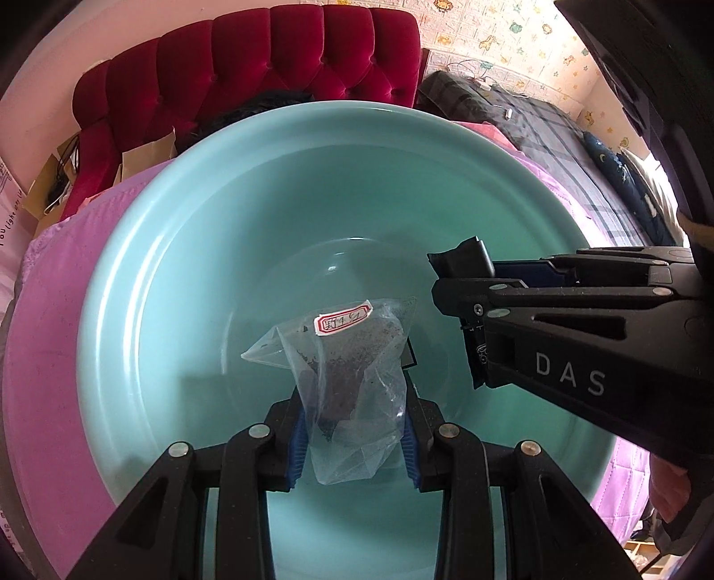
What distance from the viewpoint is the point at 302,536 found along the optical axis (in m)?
0.096

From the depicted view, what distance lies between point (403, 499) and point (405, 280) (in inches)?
5.85

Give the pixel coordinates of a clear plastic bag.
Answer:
[353, 357]

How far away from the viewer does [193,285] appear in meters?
0.136

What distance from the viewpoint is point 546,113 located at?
0.936 meters

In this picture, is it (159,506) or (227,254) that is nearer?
(159,506)

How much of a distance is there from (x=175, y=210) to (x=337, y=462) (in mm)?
141

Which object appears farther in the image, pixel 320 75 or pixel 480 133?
pixel 320 75

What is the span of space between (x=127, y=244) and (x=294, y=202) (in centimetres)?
10.7

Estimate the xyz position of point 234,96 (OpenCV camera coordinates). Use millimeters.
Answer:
(-368, -662, 605)

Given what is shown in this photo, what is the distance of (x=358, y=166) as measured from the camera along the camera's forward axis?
0.163 meters

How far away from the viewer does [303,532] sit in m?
0.100

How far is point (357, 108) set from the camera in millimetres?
139

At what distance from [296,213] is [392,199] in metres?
0.068

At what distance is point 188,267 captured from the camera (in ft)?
0.428

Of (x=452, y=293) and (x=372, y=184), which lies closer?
(x=452, y=293)

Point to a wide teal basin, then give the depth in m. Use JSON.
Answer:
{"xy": [179, 250], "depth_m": 0.122}

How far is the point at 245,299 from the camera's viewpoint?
0.168 m

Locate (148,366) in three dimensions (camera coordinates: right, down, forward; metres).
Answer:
(-0.094, 0.027, 0.099)
